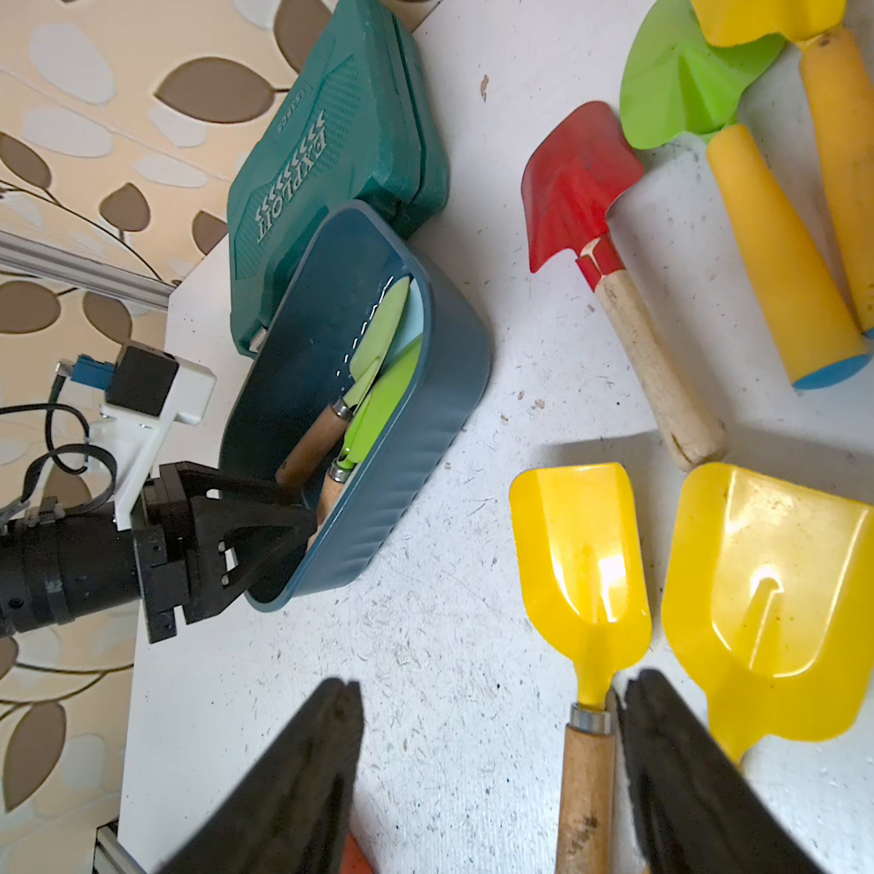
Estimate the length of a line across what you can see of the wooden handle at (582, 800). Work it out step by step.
Actual span ≈ 2.2 cm
Opposite edges: (560, 799), (612, 803)
Span in the image = √((612 - 560)² + (803 - 799)²) = 52 px
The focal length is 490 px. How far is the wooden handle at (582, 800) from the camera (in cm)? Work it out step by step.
Distance from the camera = focal length · actual span / span in the image = 490 · 2.2 / 52 = 20.7 cm
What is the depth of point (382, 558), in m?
0.345
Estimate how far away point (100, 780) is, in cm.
68.5
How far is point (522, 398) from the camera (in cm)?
28.1
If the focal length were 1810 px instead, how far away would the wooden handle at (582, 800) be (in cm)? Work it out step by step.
Distance from the camera = focal length · actual span / span in the image = 1810 · 2.2 / 52 = 76.6 cm
